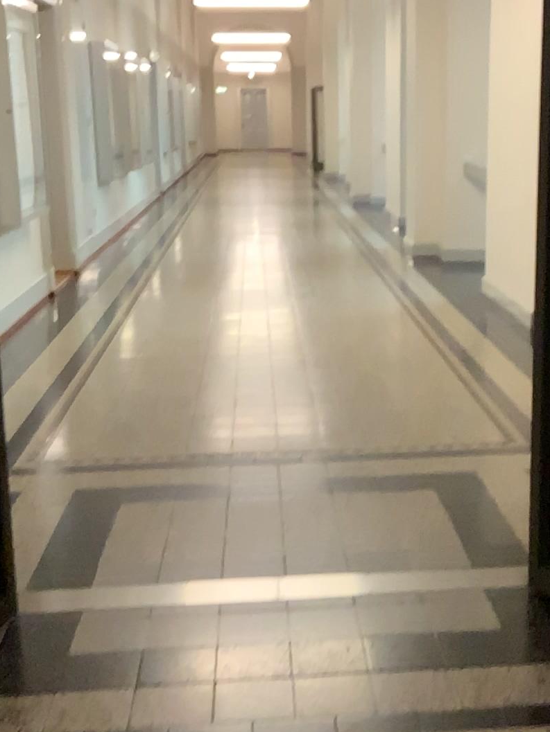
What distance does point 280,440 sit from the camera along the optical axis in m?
4.94

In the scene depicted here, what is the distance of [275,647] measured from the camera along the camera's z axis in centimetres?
308

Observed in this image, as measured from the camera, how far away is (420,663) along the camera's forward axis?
2956 millimetres

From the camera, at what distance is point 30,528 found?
400 centimetres

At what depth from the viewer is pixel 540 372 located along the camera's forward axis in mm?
3220

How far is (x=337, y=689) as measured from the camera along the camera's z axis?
2842mm

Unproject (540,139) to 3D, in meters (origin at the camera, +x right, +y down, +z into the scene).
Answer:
(0.75, -0.64, 3.09)

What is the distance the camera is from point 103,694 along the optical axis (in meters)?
2.88

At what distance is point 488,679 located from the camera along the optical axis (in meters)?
2.86

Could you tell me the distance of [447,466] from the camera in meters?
4.58

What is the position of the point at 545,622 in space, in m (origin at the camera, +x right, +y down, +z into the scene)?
(0.77, 0.73, 3.14)

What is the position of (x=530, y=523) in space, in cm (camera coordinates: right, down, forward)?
(77, 48, 333)
